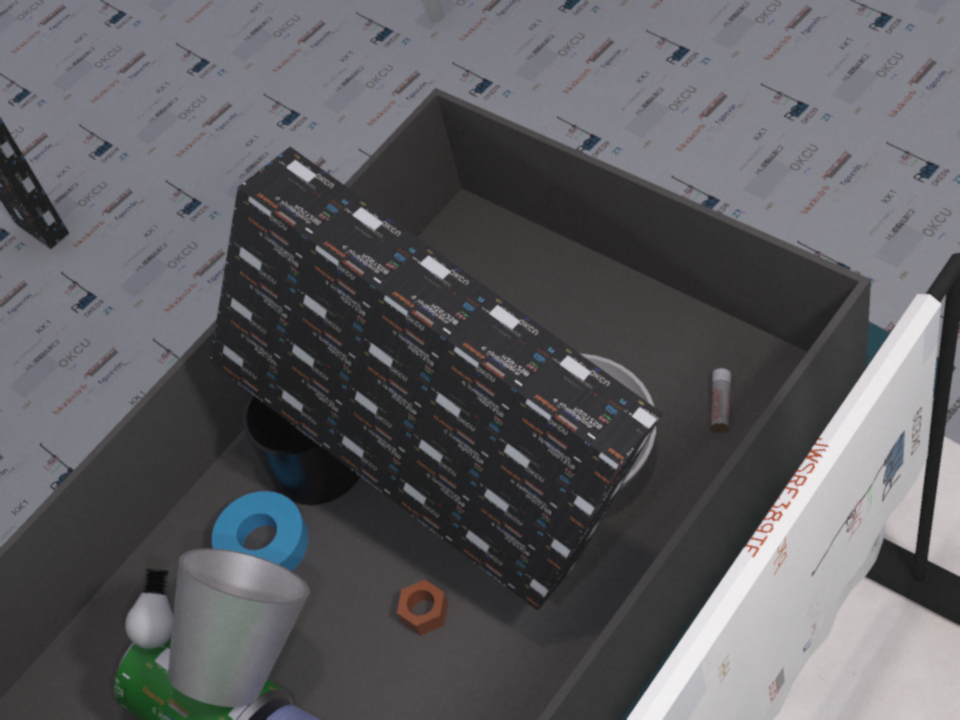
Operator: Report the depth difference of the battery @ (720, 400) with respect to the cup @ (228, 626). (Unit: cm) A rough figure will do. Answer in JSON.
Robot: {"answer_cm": 20}
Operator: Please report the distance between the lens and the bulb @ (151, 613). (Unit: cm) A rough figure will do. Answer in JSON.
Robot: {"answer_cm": 107}
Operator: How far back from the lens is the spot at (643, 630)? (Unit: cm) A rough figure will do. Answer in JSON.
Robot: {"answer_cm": 104}
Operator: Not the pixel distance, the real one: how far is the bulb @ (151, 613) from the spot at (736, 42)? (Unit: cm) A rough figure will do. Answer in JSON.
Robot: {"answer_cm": 179}
